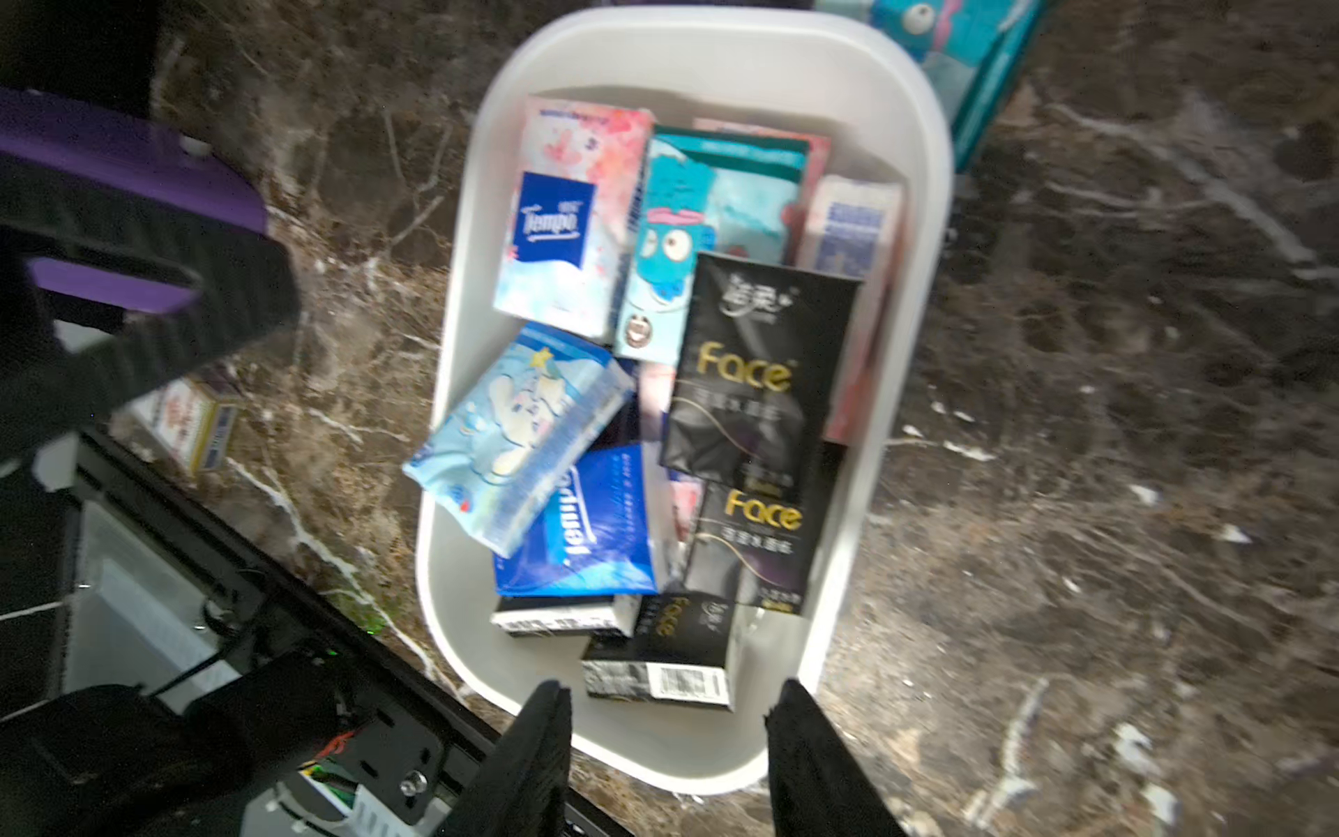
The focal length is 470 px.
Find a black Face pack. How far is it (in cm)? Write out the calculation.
Location: (769, 315)
Edge pixels: (679, 364), (830, 392)
Apparent size = sqrt((830 - 679)**2 + (392 - 364)**2) = 154 px
Actual size ~ 4.4 cm
Distance from the camera = focal length * actual size / apparent size = 470 * 4.4 / 154 = 13.4 cm
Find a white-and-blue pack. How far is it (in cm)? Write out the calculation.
Location: (490, 466)
Edge pixels: (454, 515), (598, 347)
Apparent size = sqrt((598 - 454)**2 + (515 - 347)**2) = 221 px
Actual size ~ 7.1 cm
Distance from the camera = focal length * actual size / apparent size = 470 * 7.1 / 221 = 15.1 cm
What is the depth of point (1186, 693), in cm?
17.5
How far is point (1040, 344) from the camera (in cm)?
18.0
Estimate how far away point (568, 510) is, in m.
0.177
